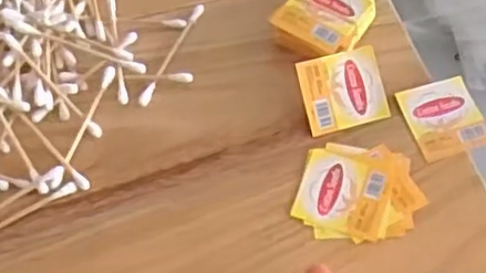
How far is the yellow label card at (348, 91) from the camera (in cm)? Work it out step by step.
Opposite edges: (302, 101), (382, 81)
Actual size ≈ 4.3 cm
Apparent size = √((382 - 302)² + (101 - 81)²) = 82 px
Focal length ≈ 730 px
Depth = focal length × actual size / apparent size = 730 × 4.3 / 82 = 38.3 cm
